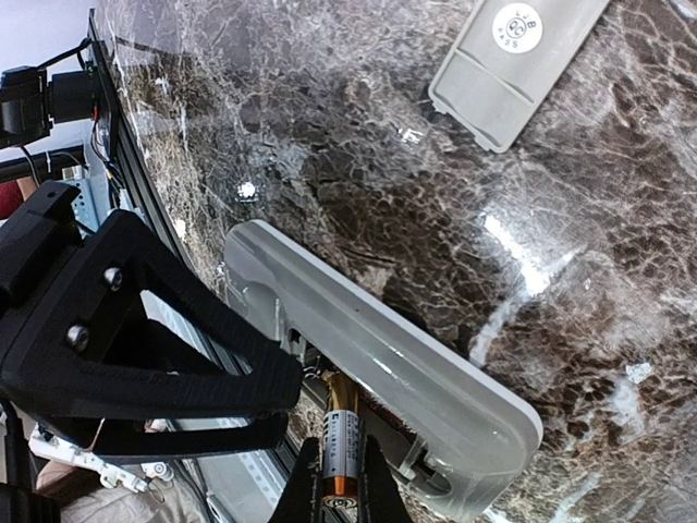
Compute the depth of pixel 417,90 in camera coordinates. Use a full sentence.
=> The camera's distance to pixel 417,90 comes out to 84 millimeters.
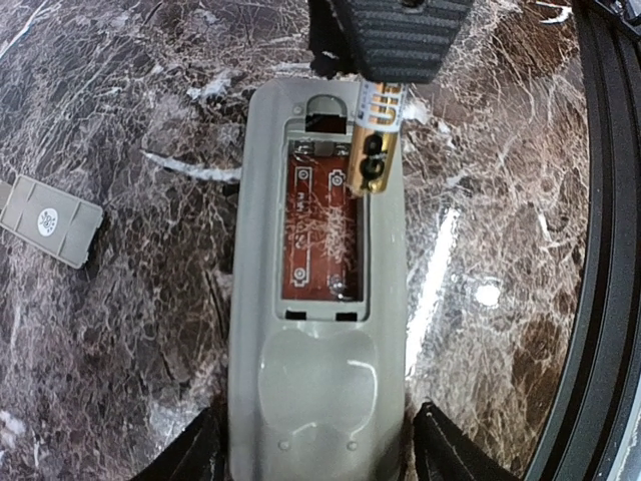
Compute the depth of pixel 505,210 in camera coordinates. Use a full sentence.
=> The camera's distance to pixel 505,210 comes out to 116 millimeters.
